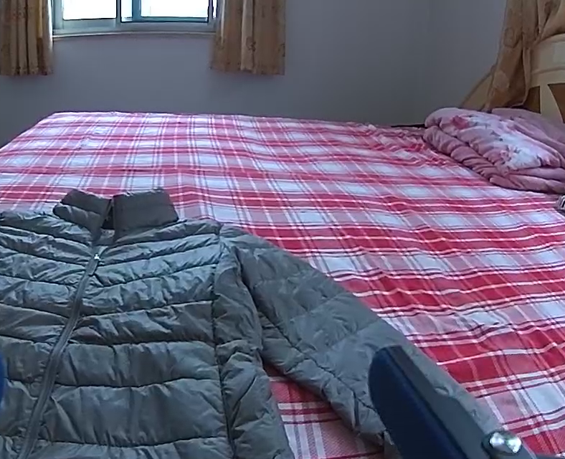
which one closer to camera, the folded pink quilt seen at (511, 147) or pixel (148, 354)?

pixel (148, 354)

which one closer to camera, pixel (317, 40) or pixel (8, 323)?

pixel (8, 323)

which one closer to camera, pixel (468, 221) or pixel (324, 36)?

pixel (468, 221)

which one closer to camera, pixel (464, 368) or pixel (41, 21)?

pixel (464, 368)

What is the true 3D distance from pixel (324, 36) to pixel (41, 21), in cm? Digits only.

154.4

